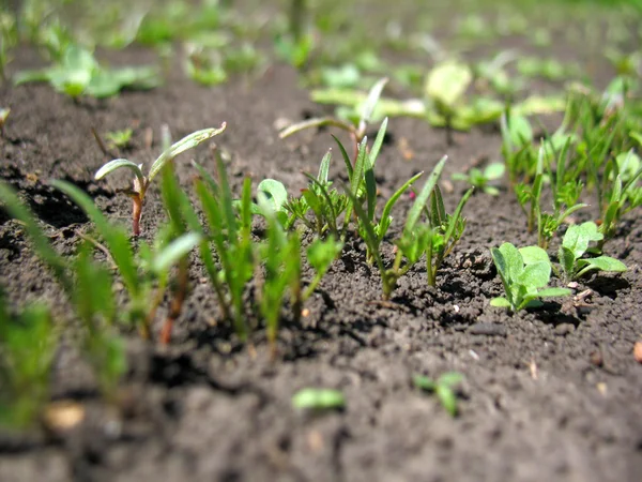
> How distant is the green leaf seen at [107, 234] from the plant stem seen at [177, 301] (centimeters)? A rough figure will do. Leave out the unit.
2
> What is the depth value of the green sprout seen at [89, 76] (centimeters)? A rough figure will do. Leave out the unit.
26
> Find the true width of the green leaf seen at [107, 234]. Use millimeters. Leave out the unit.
4
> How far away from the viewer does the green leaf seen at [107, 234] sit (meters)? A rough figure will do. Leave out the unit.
0.14
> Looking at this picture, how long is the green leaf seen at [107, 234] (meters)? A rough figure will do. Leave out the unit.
0.03
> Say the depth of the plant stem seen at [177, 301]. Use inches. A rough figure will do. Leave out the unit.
6
